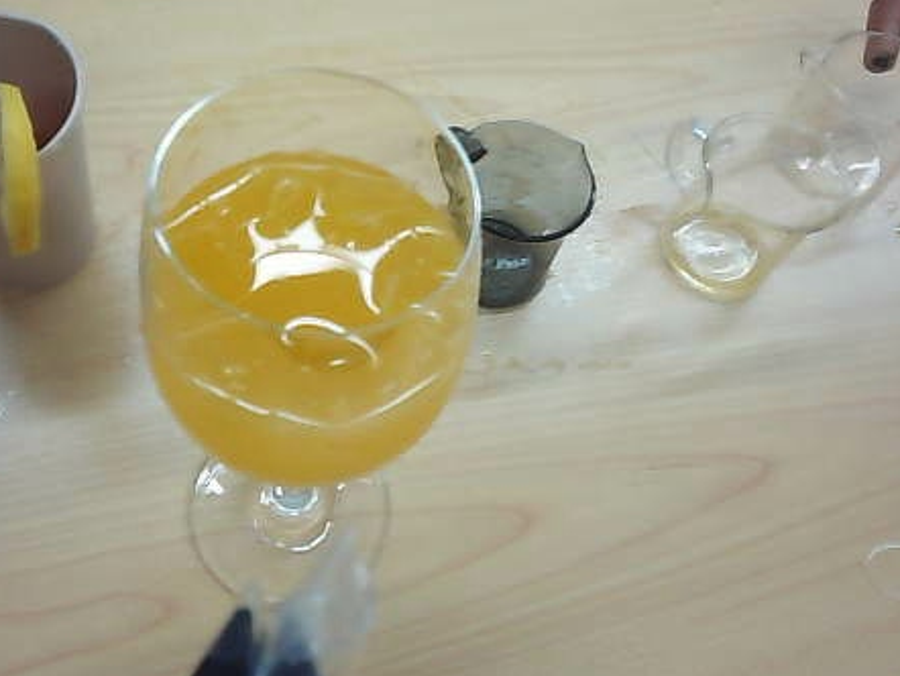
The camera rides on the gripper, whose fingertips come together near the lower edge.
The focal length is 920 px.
Prompt: How far forward is the lemon slice, measured from the fingertips along where the gripper points? (Unit: cm) Digits only.
Response: 18.8

Prompt: The lemon slice sits on which side of the fingers, left or right?
Response: left

